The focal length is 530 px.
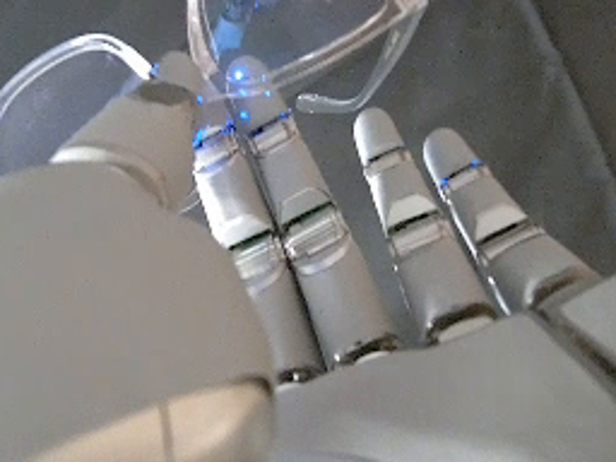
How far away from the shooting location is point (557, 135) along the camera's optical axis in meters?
0.480

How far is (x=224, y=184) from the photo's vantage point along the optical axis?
0.124m

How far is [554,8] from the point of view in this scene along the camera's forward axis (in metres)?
0.467

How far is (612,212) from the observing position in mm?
481

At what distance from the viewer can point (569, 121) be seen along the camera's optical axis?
47.6 cm

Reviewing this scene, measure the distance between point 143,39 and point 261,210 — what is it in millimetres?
498

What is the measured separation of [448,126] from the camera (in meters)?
0.497

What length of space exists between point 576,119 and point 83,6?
50.4 centimetres

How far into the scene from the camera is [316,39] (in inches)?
5.36

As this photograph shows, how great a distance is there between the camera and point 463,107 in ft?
1.614

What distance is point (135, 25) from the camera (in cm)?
55.6

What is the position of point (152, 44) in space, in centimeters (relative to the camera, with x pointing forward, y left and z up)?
(55.4, 16.3, 18.0)

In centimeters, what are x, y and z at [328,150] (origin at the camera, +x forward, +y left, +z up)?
(52.8, -1.9, 7.3)

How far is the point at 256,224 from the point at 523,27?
43.6cm

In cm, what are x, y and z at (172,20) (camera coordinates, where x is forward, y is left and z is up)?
(54.6, 14.1, 20.0)
